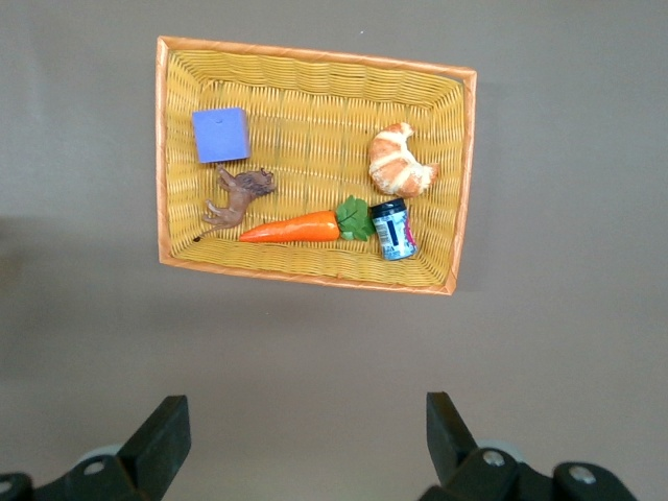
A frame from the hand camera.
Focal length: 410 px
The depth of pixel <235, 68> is 0.516 m.
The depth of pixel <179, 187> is 0.534 m.
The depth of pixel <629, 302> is 0.589 m.
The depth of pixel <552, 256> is 0.581 m.
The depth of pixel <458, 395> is 0.612 m.
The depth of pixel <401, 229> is 0.531 m.
